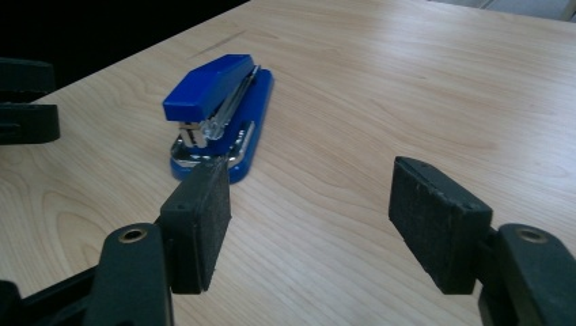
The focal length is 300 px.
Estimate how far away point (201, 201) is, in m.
0.07
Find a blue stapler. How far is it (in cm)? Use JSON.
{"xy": [216, 102], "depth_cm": 19.0}
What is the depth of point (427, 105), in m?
0.24
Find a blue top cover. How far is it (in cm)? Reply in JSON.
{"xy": [197, 97], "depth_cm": 17.3}
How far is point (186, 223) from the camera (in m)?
0.07
